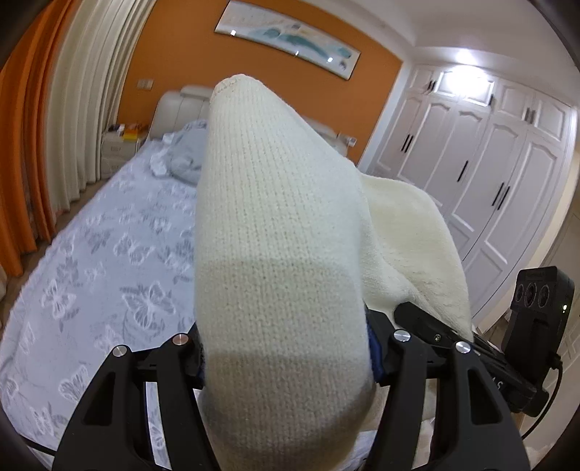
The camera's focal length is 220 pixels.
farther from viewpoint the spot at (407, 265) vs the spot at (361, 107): The spot at (361, 107).
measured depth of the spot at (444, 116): 61.3 inches.
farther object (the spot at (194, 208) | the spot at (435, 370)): The spot at (194, 208).
